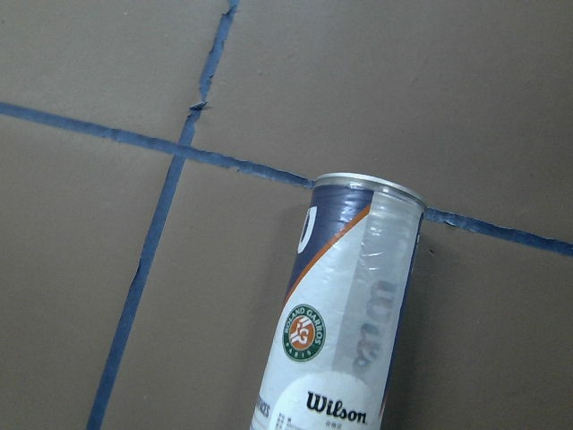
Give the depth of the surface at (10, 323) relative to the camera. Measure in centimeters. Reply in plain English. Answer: The surface at (10, 323) lies at roughly 30.3cm from the camera.
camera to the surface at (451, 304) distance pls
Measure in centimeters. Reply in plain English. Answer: The camera is separated from the surface at (451, 304) by 29.9cm.
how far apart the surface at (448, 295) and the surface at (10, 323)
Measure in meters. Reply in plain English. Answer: Taking depth into account, the surface at (448, 295) and the surface at (10, 323) are 0.319m apart.
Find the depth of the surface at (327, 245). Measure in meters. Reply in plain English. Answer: In camera coordinates, the surface at (327, 245) has a depth of 0.240m.
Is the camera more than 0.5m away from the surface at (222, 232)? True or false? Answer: false
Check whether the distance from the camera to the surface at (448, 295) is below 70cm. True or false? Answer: true
